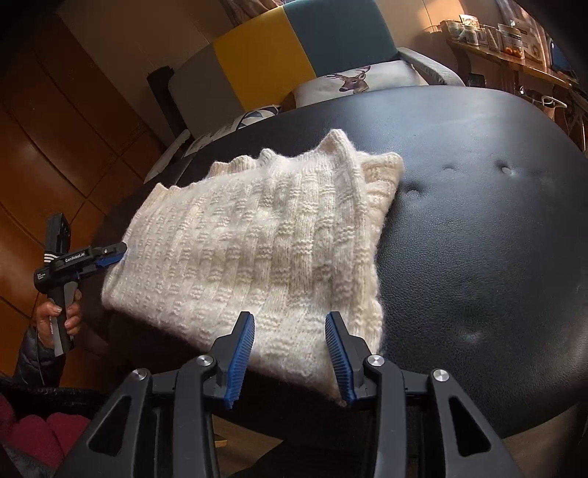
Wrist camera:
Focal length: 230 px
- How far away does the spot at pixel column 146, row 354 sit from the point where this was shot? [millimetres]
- 243 mm or so.
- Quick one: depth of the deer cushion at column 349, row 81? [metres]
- The depth is 0.592 m.
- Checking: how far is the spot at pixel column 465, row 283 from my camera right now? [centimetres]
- About 13.3 cm.
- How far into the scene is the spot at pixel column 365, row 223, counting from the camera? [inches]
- It's 5.9 in away.
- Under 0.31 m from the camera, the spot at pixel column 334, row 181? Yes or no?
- Yes.
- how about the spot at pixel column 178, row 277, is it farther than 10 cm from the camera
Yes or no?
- Yes.
